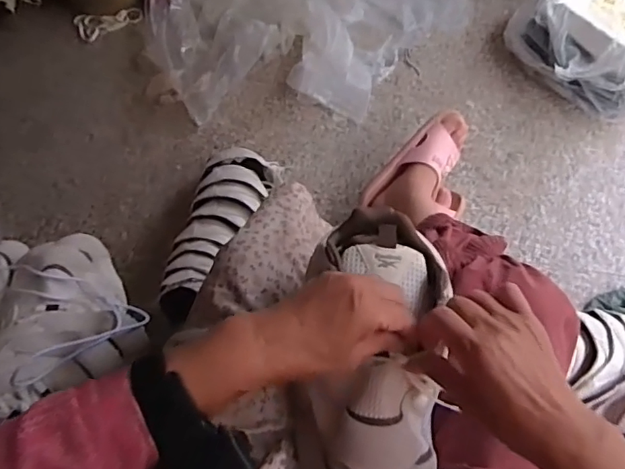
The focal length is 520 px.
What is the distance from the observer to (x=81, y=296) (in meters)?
0.72

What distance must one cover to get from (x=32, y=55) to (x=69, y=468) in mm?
1265

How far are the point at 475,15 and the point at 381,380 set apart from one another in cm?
105.8

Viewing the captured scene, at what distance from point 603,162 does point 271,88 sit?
70.3 centimetres

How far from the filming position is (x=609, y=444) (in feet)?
1.10

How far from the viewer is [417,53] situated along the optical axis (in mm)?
1149

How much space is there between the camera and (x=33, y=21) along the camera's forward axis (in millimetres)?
1240

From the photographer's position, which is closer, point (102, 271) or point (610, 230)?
point (102, 271)

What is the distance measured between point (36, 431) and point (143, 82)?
0.93 meters

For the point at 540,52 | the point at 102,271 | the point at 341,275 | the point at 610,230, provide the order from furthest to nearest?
the point at 540,52 → the point at 610,230 → the point at 102,271 → the point at 341,275

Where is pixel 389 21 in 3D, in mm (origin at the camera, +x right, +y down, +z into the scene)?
(179, -496, 1159)

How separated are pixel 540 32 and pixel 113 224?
947 millimetres

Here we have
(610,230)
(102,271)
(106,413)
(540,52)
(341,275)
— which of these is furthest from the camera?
(540,52)

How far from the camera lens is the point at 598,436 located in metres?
0.34

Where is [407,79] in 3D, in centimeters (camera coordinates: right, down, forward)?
(21.2, -34.7, 112.3)

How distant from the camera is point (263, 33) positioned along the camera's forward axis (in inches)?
42.74

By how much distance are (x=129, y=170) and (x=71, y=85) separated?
28.5 centimetres

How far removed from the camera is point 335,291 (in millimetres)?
375

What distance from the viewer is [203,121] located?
1.07 metres

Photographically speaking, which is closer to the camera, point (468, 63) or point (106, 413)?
point (106, 413)

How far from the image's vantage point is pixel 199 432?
34.8 centimetres

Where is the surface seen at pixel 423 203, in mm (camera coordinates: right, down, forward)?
(182, -53, 841)

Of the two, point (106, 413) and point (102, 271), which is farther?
point (102, 271)
